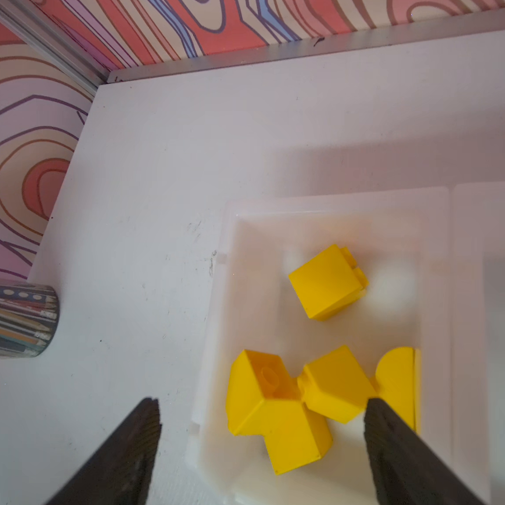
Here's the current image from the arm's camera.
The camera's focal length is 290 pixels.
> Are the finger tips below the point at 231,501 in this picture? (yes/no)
no
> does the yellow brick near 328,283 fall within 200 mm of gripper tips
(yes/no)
yes
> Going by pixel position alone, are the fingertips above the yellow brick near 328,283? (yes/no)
no
